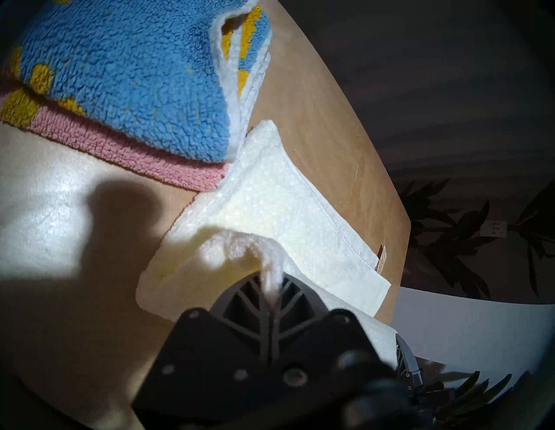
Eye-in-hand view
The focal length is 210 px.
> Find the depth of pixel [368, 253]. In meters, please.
0.333
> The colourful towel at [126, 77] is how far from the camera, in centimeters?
6.9
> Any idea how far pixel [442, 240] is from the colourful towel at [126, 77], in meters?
1.238
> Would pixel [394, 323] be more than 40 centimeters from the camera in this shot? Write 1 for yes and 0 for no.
1
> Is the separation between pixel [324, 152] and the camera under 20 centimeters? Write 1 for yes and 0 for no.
0
